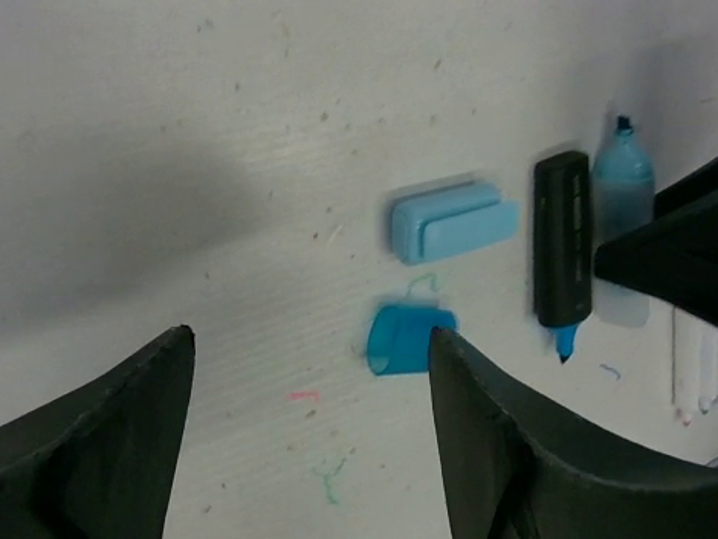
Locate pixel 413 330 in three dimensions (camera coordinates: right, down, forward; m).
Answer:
(0.020, 0.022, 0.223)

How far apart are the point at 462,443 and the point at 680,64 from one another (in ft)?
0.733

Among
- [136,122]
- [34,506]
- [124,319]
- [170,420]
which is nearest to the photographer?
[34,506]

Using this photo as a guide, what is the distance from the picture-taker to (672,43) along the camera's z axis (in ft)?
0.812

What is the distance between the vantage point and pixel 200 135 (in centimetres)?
16.6

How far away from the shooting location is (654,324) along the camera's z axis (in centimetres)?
32.6

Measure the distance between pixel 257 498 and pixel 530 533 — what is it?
6.91 inches

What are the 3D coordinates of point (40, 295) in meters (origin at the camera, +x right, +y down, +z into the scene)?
(-0.087, 0.007, 0.161)

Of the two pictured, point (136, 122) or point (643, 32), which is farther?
point (643, 32)

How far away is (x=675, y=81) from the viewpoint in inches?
10.15

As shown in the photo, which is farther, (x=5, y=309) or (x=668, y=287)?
(x=668, y=287)

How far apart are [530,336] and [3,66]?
0.748 feet

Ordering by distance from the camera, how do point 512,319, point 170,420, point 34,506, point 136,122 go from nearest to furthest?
point 34,506 → point 170,420 → point 136,122 → point 512,319

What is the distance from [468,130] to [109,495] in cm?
16.6

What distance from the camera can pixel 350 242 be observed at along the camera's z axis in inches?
8.09

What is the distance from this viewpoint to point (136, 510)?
0.342 feet

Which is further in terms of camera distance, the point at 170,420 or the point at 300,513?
the point at 300,513

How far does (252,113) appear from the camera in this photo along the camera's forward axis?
0.560ft

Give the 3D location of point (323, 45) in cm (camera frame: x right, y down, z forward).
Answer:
(-1.1, -6.6, 17.3)

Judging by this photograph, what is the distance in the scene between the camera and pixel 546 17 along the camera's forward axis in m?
0.209

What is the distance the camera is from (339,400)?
0.232m

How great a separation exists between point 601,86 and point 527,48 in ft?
0.149
